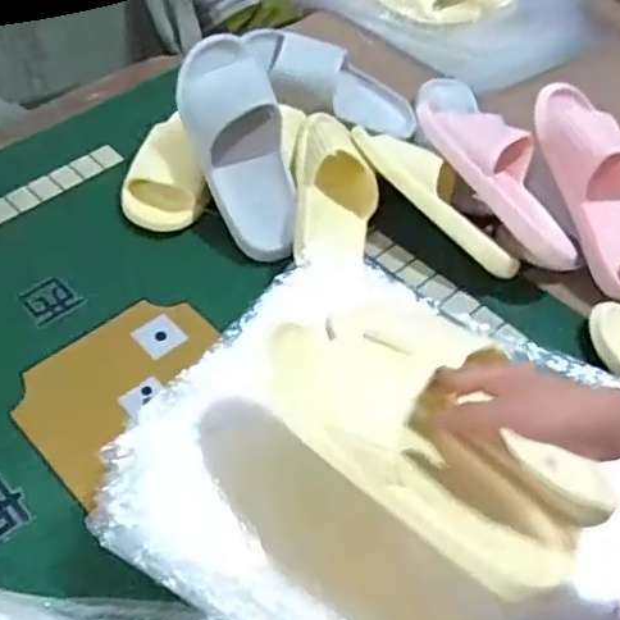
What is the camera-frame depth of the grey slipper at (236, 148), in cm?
81.7
